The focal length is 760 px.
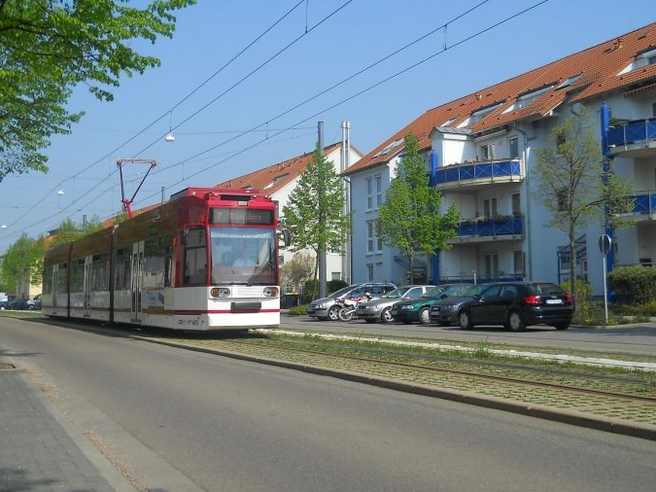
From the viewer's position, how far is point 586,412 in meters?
7.99

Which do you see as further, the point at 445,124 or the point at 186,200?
the point at 445,124

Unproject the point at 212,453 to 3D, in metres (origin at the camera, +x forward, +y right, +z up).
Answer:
(6.96, -1.06, -1.90)

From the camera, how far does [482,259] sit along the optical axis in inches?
1761

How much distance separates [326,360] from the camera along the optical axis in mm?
14468

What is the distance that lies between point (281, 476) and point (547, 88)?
3915cm

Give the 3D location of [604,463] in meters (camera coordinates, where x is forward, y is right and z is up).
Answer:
(6.18, 2.23, -1.76)

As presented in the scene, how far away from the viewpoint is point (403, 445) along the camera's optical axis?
7075 millimetres

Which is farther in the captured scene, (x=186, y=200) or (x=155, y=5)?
(x=186, y=200)

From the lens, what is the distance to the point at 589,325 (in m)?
25.8

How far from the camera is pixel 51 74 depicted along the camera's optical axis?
1468 centimetres

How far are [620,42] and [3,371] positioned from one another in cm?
3737

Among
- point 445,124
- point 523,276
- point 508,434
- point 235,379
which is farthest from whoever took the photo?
point 445,124

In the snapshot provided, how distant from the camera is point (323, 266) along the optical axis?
40214 mm

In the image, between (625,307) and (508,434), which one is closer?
(508,434)

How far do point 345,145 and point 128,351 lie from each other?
3220cm

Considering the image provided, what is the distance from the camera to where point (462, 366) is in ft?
42.7

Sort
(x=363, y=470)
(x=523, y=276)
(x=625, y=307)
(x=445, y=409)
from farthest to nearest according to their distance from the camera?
(x=523, y=276) > (x=625, y=307) > (x=445, y=409) > (x=363, y=470)

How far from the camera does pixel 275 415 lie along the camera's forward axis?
8.79 metres

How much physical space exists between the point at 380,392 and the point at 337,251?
36148mm

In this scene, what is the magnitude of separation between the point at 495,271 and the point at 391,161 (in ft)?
37.7

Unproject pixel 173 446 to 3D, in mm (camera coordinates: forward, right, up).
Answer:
(7328, -1487, -1931)

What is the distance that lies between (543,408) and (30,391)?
6.65 metres
